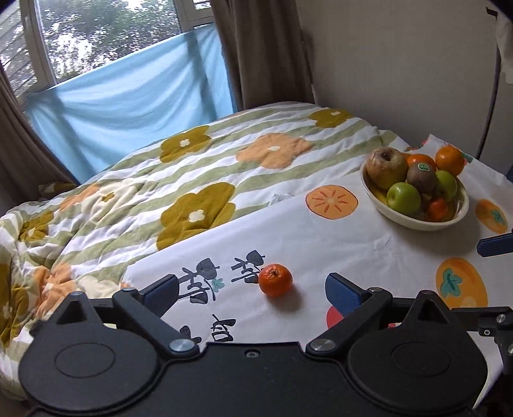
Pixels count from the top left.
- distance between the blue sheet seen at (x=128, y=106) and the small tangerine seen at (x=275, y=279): 1463 mm
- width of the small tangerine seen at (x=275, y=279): 38 mm
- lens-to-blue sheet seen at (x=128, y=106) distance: 1207 mm
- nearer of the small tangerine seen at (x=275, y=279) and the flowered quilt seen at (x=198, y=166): the small tangerine
